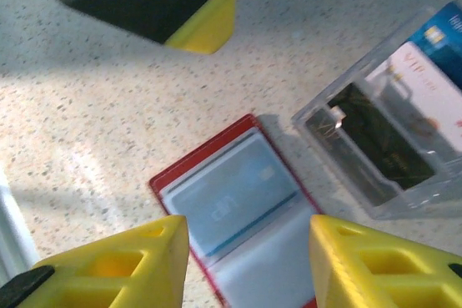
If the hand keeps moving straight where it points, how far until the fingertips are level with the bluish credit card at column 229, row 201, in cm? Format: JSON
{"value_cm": 13.0}
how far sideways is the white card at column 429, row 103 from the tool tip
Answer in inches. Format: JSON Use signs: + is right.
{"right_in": 5.1}
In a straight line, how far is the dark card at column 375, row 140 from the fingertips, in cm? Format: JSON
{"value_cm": 17.4}
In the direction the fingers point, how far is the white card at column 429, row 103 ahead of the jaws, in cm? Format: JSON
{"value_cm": 14.1}
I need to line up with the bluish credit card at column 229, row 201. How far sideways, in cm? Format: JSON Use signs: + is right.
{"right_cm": -1.2}
